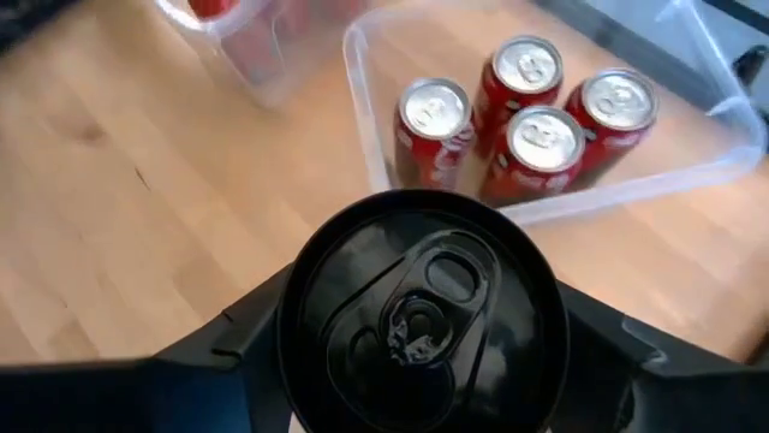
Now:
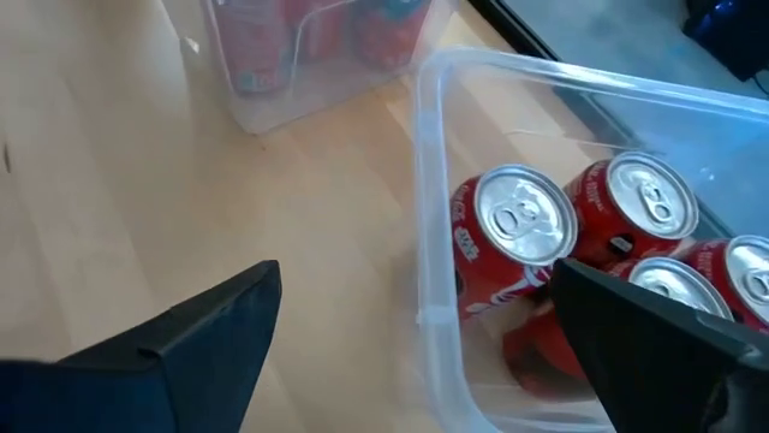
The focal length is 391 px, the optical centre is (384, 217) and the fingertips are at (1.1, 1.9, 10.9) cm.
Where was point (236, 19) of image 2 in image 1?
[232, 34]
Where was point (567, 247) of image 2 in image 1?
[465, 120]
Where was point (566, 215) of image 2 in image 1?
[463, 101]
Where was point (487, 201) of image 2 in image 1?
[410, 109]
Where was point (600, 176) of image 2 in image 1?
[490, 64]
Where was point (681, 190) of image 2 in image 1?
[553, 52]
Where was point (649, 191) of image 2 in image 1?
[525, 63]
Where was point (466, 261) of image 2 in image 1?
[408, 148]
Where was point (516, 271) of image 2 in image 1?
[436, 145]
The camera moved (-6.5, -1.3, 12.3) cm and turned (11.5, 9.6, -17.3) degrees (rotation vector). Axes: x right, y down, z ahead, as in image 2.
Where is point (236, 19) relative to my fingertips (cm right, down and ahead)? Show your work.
Same point in image 1: (232, 34)
Lens distortion: small
Corrected for the turn = (232, 34) rotated by (-11.5, -9.6, 17.3) degrees = (219, 68)
Shift in y = 68 - 19 = 49 px
Pixels from centre = 68 - 217 = -149 px
Depth = (focal length * move down - pixels from centre * move ahead) / shift = (391 * (-1.3) - (-149) * 12.3) / 49 = (-508.3 - (-1832.7)) / 49 = 1324.4 / 49 = 27.0 cm
Right of the camera ~ -10.4 cm
Down from the camera ~ -13.9 cm
Offset = (right, down, depth) - fingertips = (-10.4, -13.9, 27.0) - (1.1, 1.9, 10.9) = (-11.5, -15.8, 16.1) cm
Between the fingers? no
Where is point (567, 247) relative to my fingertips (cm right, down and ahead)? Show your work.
Same point in image 1: (465, 120)
Lens distortion: small
Corrected for the turn = (465, 120) rotated by (-11.5, -9.6, 17.3) degrees = (410, 218)
Shift in x = 410 - 567 = -157 px
Pixels from centre = 410 - 384 = 26 px
Depth = (focal length * move right - pixels from centre * move ahead) / shift = (391 * (-6.5) - 26 * 12.3) / (-157) = (-2541.5 - 319.8) / (-157) = -2861.3 / (-157) = 18.2 cm
Right of the camera = (x - centre x) * depth / focal length = (567 - 384) * 18.2 / 391 = 8.5 cm
Down from the camera = (y - centre y) * depth / focal length = (247 - 217) * 18.2 / 391 = 1.4 cm
Offset = (right, down, depth) - fingertips = (8.5, 1.4, 18.2) - (1.1, 1.9, 10.9) = (7.4, -0.5, 7.3) cm
Between the fingers? no
